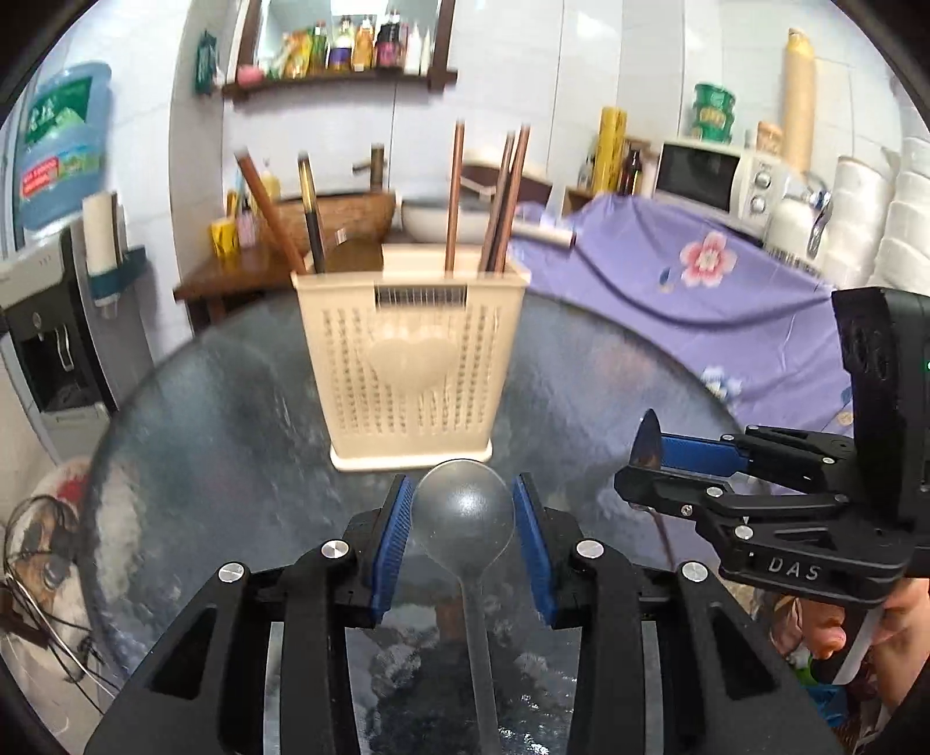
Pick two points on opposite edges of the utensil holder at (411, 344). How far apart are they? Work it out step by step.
Physical size ≈ 13.0 cm
Opposite edges: (312, 363), (511, 346)
Size in pixels = sqrt((511 - 312)^2 + (363 - 346)^2) = 200 px
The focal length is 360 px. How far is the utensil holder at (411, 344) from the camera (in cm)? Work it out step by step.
Depth = focal length * physical size / size in pixels = 360 * 13.0 / 200 = 23.4 cm
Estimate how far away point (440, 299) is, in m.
0.201
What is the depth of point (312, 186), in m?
0.207
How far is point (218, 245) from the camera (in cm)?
82.9
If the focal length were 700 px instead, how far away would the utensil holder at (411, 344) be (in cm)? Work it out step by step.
Depth = focal length * physical size / size in pixels = 700 * 13.0 / 200 = 45.5 cm
